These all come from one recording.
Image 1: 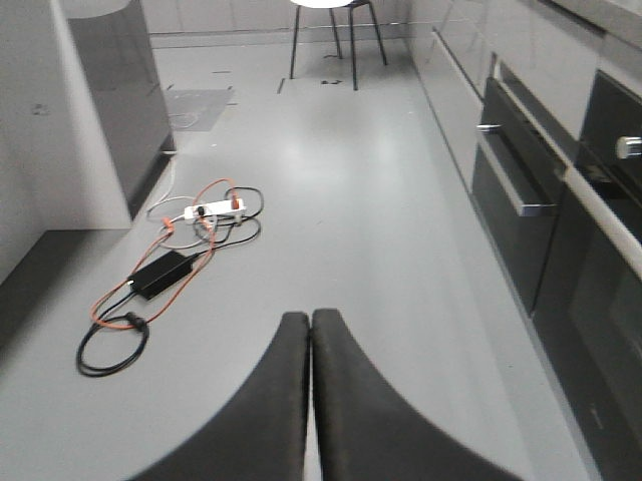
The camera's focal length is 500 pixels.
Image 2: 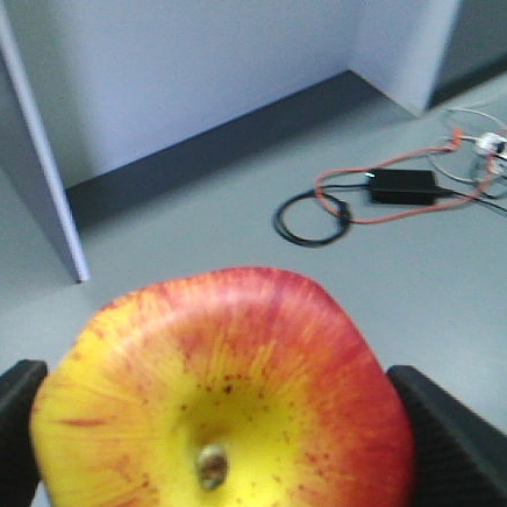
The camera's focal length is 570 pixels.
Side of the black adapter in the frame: right.
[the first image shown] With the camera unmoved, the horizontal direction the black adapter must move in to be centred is right.
